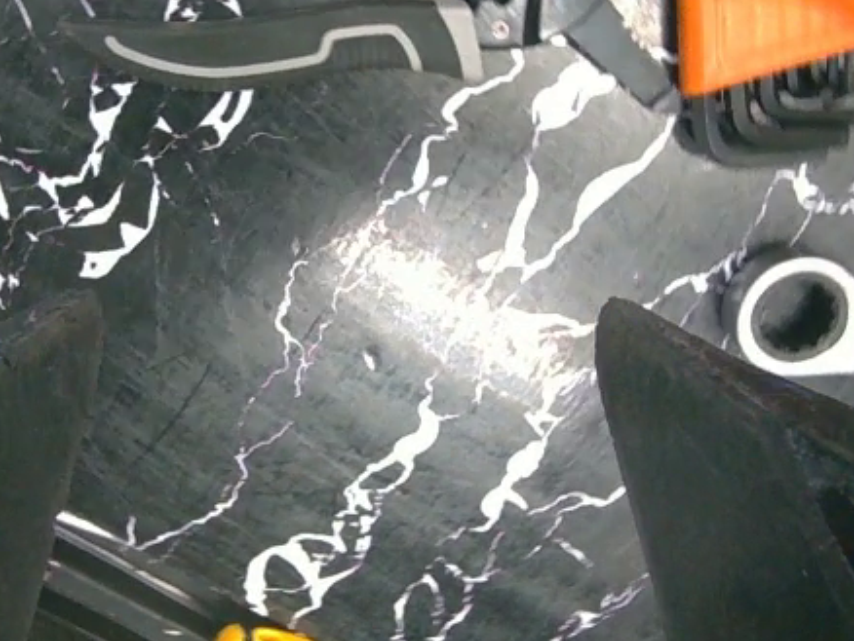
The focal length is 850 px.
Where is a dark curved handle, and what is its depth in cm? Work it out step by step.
Pixel: (301, 43)
Endpoints: (93, 53), (477, 38)
Size in pixels = √((477 − 93)² + (53 − 38)²) = 384 px
True size ≈ 9.4 cm
Distance = focal length × true size ÷ size in pixels = 850 × 9.4 ÷ 384 = 20.8 cm
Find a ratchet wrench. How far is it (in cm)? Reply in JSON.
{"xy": [812, 326], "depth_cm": 24.6}
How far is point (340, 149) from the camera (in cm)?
22.7
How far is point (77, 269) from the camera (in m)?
0.23
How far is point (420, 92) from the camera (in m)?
0.22
